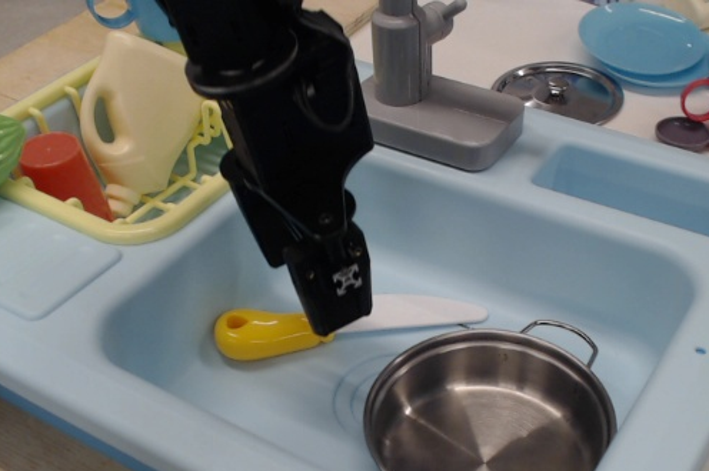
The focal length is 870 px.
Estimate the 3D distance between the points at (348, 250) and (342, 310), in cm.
4.0
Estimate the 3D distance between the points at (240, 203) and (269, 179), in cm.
5.7
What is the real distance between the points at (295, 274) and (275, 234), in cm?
6.6
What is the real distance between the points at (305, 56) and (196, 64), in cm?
3.6
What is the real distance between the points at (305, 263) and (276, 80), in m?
0.06
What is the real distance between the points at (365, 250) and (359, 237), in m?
0.007
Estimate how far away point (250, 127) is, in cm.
29.7
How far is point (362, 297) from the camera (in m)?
0.35
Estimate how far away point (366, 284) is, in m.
0.34
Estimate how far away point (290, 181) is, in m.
0.32
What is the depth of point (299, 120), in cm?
30.4
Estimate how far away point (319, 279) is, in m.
0.32
